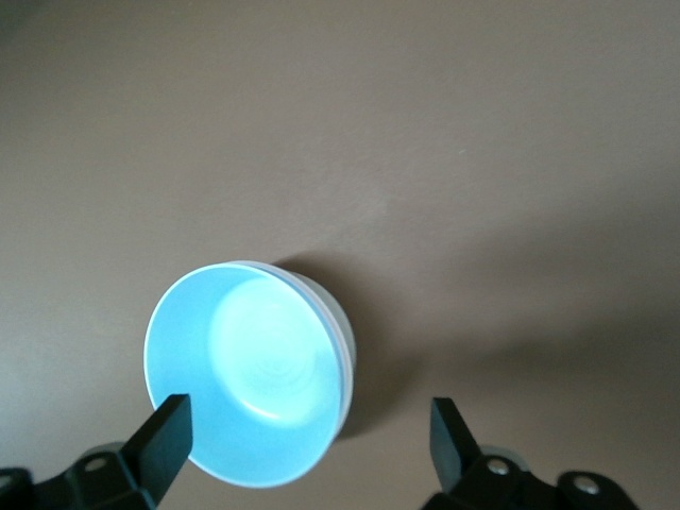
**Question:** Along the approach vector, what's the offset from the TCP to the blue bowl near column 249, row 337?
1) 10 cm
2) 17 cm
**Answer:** 1)

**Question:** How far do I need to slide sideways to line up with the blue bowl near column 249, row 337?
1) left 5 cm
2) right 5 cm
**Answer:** 1)

